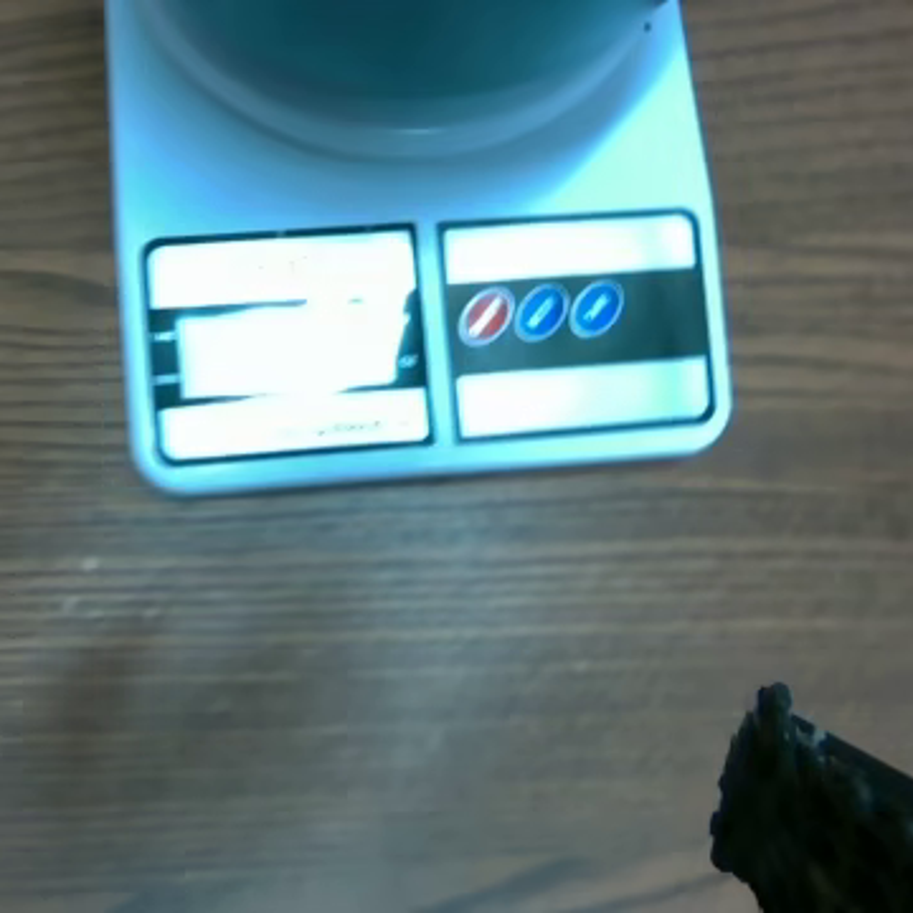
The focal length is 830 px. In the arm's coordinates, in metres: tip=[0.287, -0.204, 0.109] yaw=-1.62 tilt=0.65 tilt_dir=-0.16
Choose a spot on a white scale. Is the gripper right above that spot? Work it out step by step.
White scale: at (427, 356)
Going straight down, the gripper lands at: (307, 678)
Error right in the image ≈ 0.027 m
Error up in the image ≈ 0.079 m
Image right, in the arm's axes = (cos(yaw), sin(yaw)) = (cos(-1.62), sin(-1.62)) = (-0.049, -0.999)
Image up, in the arm's axes = (-sin(yaw), cos(yaw)) = (0.999, -0.049)
Move = error right * image right + error up * image up = 0.027 * (-0.049, -0.999) + 0.079 * (0.999, -0.049) = (0.078, -0.031) m
New position = tip + move = (0.287, -0.204) + (0.078, -0.031) = (0.365, -0.235) m
Length of the move = sqrt(0.078^2 + (-0.031)^2) = 0.084 m
Lined up (within 0.02 m)? 0.084 >= 0.02, so no
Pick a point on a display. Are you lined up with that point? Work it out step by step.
Display: at (282, 348)
Going straight down, the gripper lands at: (307, 678)
Error right in the image ≈ -0.008 m
Error up in the image ≈ 0.080 m
Image right, in the arm's axes = (cos(yaw), sin(yaw)) = (cos(-1.62), sin(-1.62)) = (-0.049, -0.999)
Image up, in the arm's axes = (-sin(yaw), cos(yaw)) = (0.999, -0.049)
Move = error right * image right + error up * image up = -0.008 * (-0.049, -0.999) + 0.080 * (0.999, -0.049) = (0.080, 0.004) m
New position = tip + move = (0.287, -0.204) + (0.080, 0.004) = (0.367, -0.200) m
Length of the move = sqrt(0.080^2 + 0.004^2) = 0.080 m
Lined up (within 0.02 m)? 0.080 >= 0.02, so no
